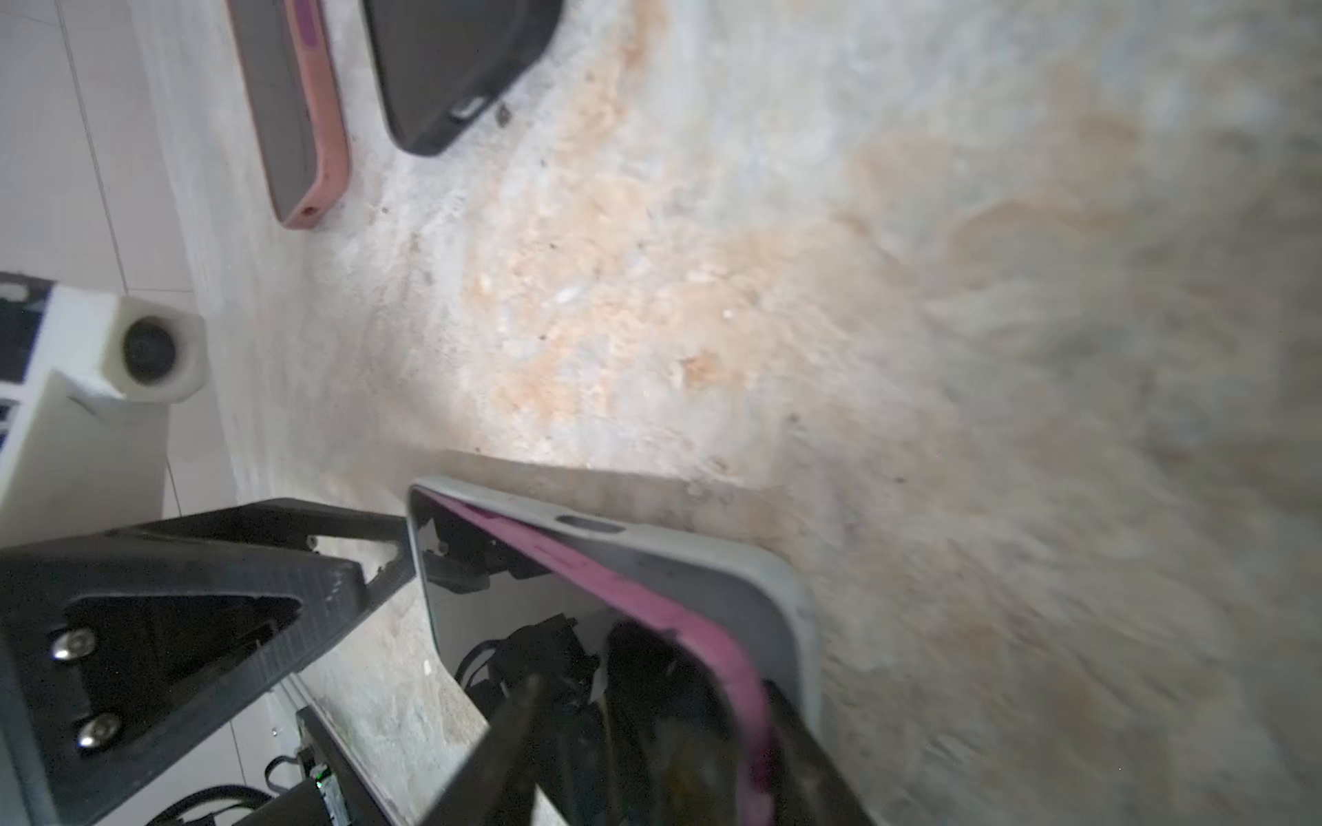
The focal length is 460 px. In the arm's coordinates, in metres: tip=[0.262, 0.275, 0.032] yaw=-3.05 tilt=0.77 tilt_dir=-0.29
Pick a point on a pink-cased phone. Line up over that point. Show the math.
Pink-cased phone: pixel (663, 615)
Where the gripper would land: (647, 697)
Gap right in the image ≈ 0.005 m
Gap up in the image ≈ 0.021 m
Image right, in the arm's axes = (cos(yaw), sin(yaw)) = (cos(-3.05), sin(-3.05)) = (-0.996, -0.091)
Image up, in the arm's axes = (-sin(yaw), cos(yaw)) = (0.091, -0.996)
Move = gap right · image right + gap up · image up = 0.005 · (-0.996, -0.091) + 0.021 · (0.091, -0.996) = (-0.003, -0.021) m
Target = tip + move = (0.262, 0.275) + (-0.003, -0.021) = (0.259, 0.254) m
Length of the move = √((-0.003)² + (-0.021)²) = 0.021 m
Lined up before the move (within 0.02 m)? 0.021 ≥ 0.02, so no
